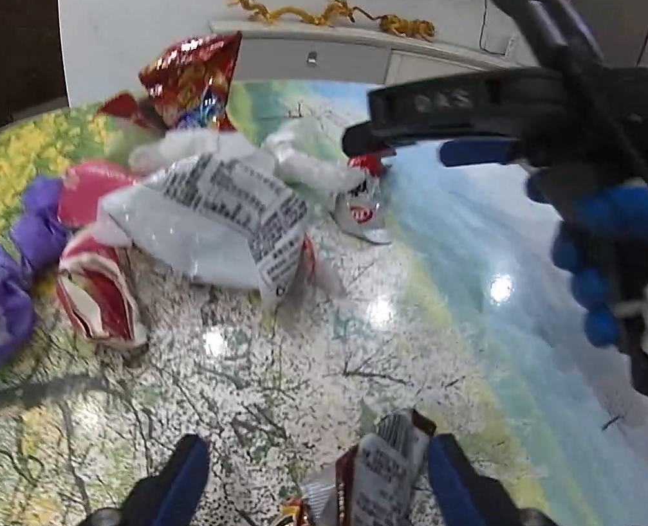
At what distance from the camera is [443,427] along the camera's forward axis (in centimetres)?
14.9

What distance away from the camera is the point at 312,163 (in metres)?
0.24

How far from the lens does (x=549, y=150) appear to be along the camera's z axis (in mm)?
131

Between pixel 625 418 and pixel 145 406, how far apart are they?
0.25 m

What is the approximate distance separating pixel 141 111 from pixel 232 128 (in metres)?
0.06

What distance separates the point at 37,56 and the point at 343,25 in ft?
5.08

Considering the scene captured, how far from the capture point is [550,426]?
15.5 centimetres

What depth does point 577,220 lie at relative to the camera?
13.8 centimetres

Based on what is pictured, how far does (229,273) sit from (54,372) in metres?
0.10

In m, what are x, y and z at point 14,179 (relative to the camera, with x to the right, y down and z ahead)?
(-0.266, -0.088, 0.262)

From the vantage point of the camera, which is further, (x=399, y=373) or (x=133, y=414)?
(x=399, y=373)

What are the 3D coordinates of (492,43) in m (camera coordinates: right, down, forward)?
(0.854, -1.184, 1.697)

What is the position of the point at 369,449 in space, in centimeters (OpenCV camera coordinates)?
(1.4, 5.4, 10.6)

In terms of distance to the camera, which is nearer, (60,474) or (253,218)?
(60,474)

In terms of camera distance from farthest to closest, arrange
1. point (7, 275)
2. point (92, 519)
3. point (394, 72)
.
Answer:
point (394, 72) > point (7, 275) > point (92, 519)

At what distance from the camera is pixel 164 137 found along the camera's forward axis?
20.7 cm

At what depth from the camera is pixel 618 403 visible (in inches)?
6.67

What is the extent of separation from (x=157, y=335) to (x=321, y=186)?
13.1 centimetres

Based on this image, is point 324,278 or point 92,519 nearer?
point 92,519

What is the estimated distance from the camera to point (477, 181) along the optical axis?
32.6cm

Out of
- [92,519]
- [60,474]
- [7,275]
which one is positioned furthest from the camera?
[7,275]

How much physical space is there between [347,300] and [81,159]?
0.26 metres

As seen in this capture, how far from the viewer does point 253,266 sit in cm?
17.8
